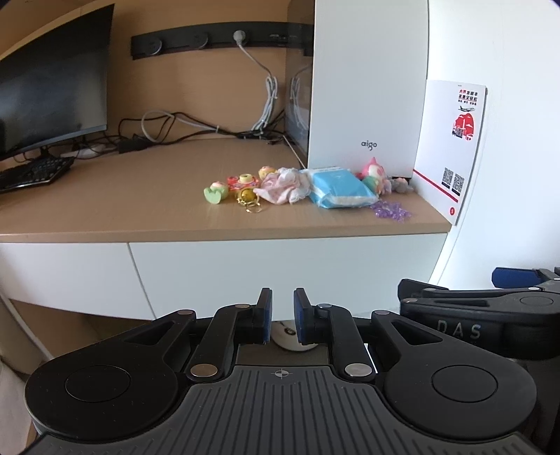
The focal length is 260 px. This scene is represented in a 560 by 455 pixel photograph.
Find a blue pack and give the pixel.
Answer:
[338, 187]

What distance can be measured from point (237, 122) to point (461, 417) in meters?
0.877

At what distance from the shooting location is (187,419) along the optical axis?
4.2cm

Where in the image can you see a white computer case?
(368, 88)

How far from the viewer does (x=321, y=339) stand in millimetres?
99

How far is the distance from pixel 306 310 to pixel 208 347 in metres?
0.048

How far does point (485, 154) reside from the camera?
31.5 cm

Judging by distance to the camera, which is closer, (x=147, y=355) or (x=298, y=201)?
(x=147, y=355)

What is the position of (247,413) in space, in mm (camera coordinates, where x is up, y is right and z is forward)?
(-38, -8, 46)

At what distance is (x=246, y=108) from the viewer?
0.766 metres

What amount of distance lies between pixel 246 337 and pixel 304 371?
0.041 m

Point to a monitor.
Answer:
(53,81)

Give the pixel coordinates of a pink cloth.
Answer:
(284, 186)

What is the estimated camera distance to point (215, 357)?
66mm

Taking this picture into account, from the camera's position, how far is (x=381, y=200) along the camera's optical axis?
438 mm

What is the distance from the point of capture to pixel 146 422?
38mm

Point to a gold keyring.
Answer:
(252, 204)

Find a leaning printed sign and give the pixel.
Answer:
(452, 147)

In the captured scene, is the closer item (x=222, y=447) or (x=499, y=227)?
(x=222, y=447)

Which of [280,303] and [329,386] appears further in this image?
[280,303]

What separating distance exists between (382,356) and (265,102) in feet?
2.749

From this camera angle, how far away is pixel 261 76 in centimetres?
72.2

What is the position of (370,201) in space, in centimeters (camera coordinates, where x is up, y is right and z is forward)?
(5.3, 14.2, 40.8)
